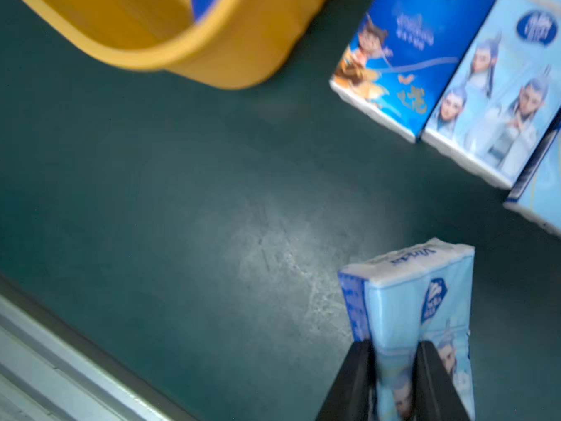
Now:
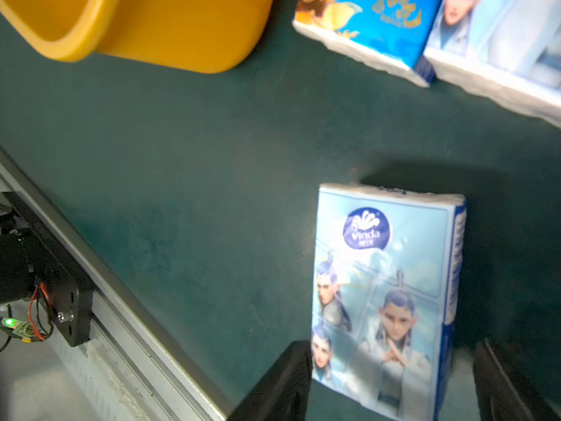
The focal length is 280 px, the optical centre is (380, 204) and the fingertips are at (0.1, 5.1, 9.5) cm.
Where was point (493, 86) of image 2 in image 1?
[461, 157]
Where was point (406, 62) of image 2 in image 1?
[413, 132]
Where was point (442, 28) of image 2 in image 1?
[438, 119]
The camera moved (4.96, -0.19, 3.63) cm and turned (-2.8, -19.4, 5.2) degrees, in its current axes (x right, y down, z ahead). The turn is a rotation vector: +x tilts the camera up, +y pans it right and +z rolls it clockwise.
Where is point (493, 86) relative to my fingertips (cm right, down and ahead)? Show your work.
In image 1: (461, 157)
Lens distortion: small
Without the rotation = (461, 157) rotated by (2.8, 19.4, -5.2) degrees = (575, 120)
Parallax in x = 575 − 493 = 82 px
Pixels from centre = 575 − 380 = 195 px
Depth = (focal length × move right − pixels from centre × move ahead) ÷ parallax = (280 × 4.96 − 195 × 3.63) ÷ 82 = (1388.8 − 707.85) ÷ 82 = 680.95 ÷ 82 = 8.3 cm
Right of the camera ≈ 3.4 cm
Down from the camera ≈ -3.3 cm
From the fingertips = (right, down, depth) − fingertips = (3.4, -3.3, 8.3) − (0.1, 5.1, 9.5) = (3.3, -8.4, -1.2) cm
Would closing now pinch that exact spot? no
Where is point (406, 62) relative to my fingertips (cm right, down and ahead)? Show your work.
In image 1: (413, 132)
Lens distortion: small
Without the rotation = (413, 132) rotated by (2.8, 19.4, -5.2) degrees = (510, 101)
Parallax in x = 510 − 406 = 104 px
Pixels from centre = 510 − 380 = 130 px
Depth = (focal length × move right − pixels from centre × move ahead) ÷ parallax = (280 × 4.96 − 130 × 3.63) ÷ 104 = (1388.8 − 471.9) ÷ 104 = 916.9 ÷ 104 = 8.8 cm
Right of the camera ≈ 0.8 cm
Down from the camera ≈ -4.2 cm
From the fingertips = (right, down, depth) − fingertips = (0.8, -4.2, 8.8) − (0.1, 5.1, 9.5) = (0.7, -9.3, -0.7) cm
Would closing now pinch that exact spot? no
